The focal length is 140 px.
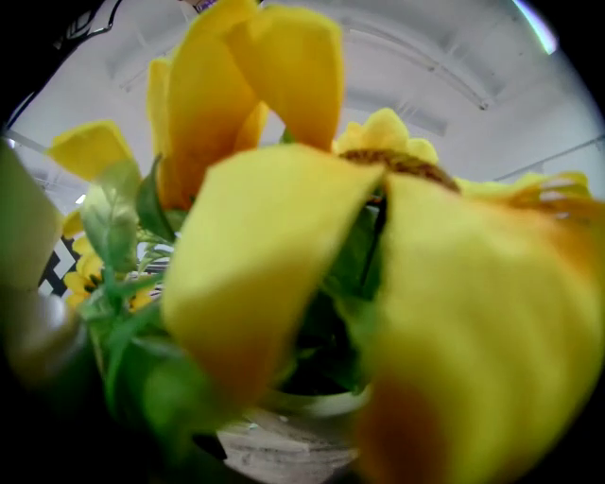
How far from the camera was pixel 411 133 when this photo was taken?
225.0 cm
